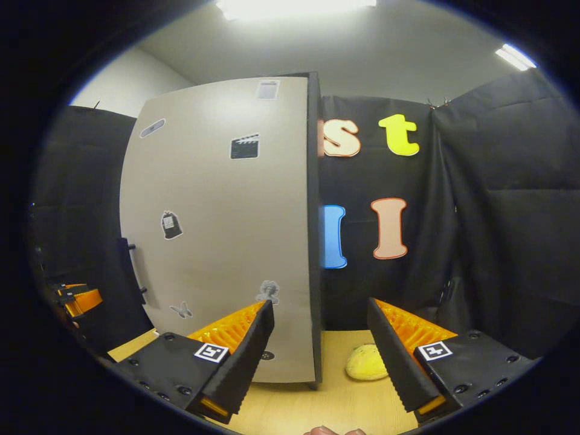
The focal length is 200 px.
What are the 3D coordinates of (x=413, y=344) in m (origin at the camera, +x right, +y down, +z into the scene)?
(0.061, 0.076, 0.063)

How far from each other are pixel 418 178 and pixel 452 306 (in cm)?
72.5

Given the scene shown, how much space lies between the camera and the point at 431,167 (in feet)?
2.433

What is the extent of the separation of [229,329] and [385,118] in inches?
42.32

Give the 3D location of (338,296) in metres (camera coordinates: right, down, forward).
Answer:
(0.218, 0.420, 0.811)

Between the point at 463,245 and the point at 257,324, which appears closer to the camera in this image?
the point at 257,324

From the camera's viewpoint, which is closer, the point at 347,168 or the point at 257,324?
the point at 257,324

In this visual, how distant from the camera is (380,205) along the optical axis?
0.785 meters

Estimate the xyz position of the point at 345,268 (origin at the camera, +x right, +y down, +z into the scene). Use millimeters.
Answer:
(245, 260, 805)

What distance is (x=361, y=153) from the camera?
79.2cm

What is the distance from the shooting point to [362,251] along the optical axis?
79.5 cm

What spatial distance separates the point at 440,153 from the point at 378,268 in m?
0.743

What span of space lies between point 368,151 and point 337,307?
0.856m

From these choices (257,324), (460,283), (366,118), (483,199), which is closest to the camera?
(257,324)

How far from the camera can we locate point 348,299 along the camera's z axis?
805 millimetres

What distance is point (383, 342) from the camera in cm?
8.7

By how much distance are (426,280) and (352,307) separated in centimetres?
39.3

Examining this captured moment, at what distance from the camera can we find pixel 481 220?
47.4 centimetres

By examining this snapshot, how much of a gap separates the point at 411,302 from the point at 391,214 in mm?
528

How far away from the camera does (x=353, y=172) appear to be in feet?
2.613

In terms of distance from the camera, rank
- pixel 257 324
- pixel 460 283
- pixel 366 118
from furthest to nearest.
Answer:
pixel 366 118 > pixel 460 283 > pixel 257 324

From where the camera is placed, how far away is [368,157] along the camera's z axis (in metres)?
0.789

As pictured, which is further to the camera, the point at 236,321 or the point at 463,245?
the point at 463,245
